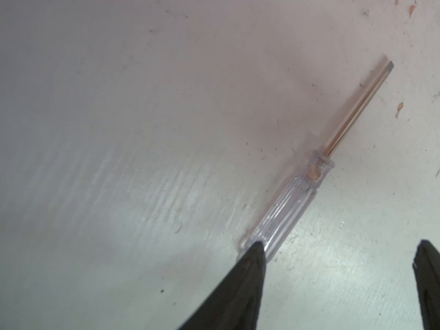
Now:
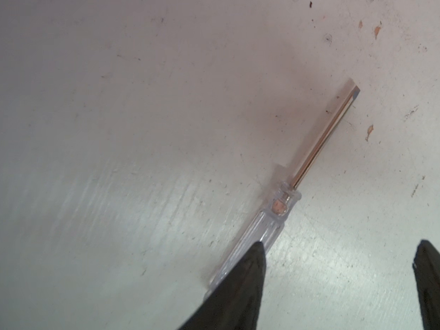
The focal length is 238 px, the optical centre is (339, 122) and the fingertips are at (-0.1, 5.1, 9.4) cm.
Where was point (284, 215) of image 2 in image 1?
[318, 181]
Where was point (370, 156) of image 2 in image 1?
[399, 133]
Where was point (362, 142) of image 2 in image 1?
[391, 118]
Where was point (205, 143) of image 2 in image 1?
[244, 106]
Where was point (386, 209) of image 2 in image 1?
[411, 187]
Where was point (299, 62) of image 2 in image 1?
[337, 33]
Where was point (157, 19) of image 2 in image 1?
out of view
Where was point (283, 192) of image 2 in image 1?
[318, 159]
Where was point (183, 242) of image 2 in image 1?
[218, 202]
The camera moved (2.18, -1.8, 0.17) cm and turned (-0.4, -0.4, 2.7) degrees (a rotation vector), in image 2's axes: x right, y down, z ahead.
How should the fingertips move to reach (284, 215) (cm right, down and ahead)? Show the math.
Match in image 1: (318, 181)
Lens distortion: small
With the camera's turn undone = (318, 181) rotated by (0.4, 0.4, -2.7) degrees = (322, 180)
Shift in x = 322 − 284 = 38 px
Pixels from centre = 322 − 339 = -17 px
Depth = (focal length × move right − pixels from centre × move ahead) / shift = (238 × 2.18 − (-17) × 0.17) / 38 = (518.84 − (-2.89)) / 38 = 521.73 / 38 = 13.7 cm
Right of the camera ≈ -3.2 cm
Down from the camera ≈ 5.0 cm
From the fingertips = (right, down, depth) − fingertips = (-3.2, 5.0, 13.7) − (-0.1, 5.1, 9.4) = (-3.1, -0.1, 4.3) cm
Would closing now pinch that exact spot? no
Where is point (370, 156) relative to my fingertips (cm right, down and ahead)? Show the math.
Match in image 1: (399, 133)
Lens distortion: small
With the camera's turn undone = (399, 133) rotated by (0.4, 0.4, -2.7) degrees = (401, 128)
Shift in x = 401 − 370 = 31 px
Pixels from centre = 401 − 339 = 62 px
Depth = (focal length × move right − pixels from centre × move ahead) / shift = (238 × 2.18 − 62 × 0.17) / 31 = (518.84 − 10.54) / 31 = 508.3 / 31 = 16.4 cm
Right of the camera ≈ 2.2 cm
Down from the camera ≈ 2.2 cm
From the fingertips = (right, down, depth) − fingertips = (2.2, 2.2, 16.4) − (-0.1, 5.1, 9.4) = (2.3, -2.9, 7.0) cm
Would closing now pinch that exact spot? no
